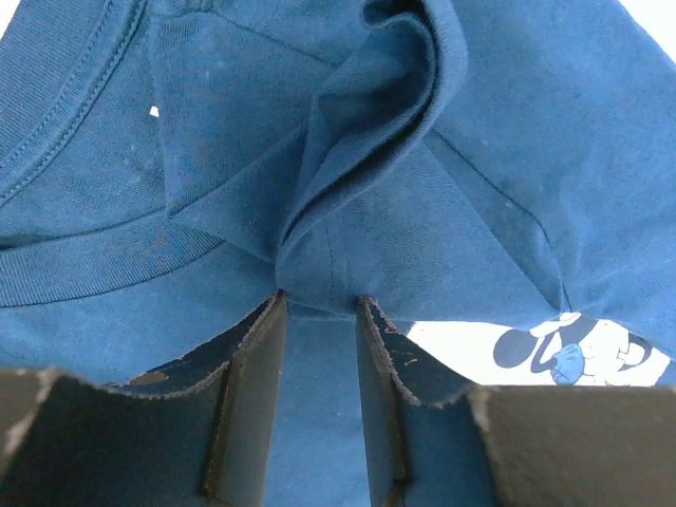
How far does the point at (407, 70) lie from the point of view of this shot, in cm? 12.7 cm.
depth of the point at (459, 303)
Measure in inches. 6.5 in.
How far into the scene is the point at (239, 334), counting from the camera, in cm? 10.4 cm.
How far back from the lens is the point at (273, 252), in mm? 150 mm.
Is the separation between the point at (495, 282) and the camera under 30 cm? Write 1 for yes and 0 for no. 1
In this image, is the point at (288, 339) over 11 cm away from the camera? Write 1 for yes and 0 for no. 1
